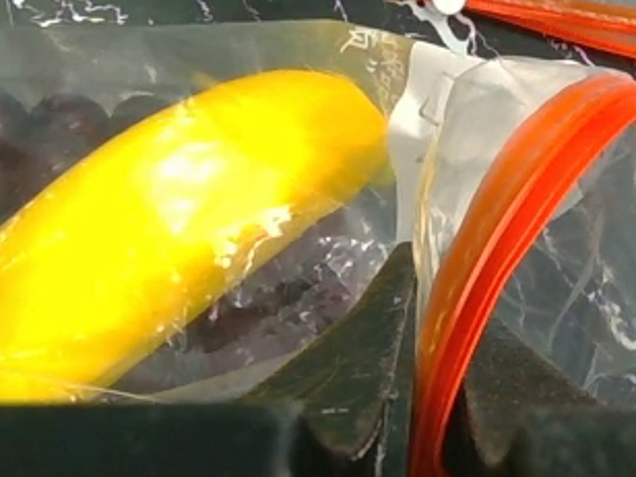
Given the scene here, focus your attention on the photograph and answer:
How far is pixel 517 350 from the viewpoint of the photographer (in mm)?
95

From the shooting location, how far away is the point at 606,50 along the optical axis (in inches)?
14.50

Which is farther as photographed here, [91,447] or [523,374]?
[523,374]

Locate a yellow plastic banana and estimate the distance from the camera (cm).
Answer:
(145, 234), 17.9 cm

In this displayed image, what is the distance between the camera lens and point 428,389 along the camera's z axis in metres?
0.089

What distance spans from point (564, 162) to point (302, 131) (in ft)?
0.331

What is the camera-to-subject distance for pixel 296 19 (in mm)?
294

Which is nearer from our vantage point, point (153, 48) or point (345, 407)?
point (345, 407)

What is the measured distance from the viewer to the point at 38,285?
0.173 meters

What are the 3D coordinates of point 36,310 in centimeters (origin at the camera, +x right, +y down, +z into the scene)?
(-5.5, 1.4, 17.3)

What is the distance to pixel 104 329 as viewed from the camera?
0.177 metres

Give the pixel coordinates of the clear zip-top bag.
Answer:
(566,285)

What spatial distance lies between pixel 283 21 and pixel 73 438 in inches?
10.65

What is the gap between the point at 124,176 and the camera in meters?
0.182

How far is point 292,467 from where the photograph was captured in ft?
0.120

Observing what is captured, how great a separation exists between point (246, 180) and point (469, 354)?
0.335 ft

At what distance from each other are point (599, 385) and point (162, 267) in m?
0.231

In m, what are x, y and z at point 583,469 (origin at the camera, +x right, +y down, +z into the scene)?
(0.010, 0.009, 0.032)

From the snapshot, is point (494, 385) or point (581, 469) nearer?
point (581, 469)
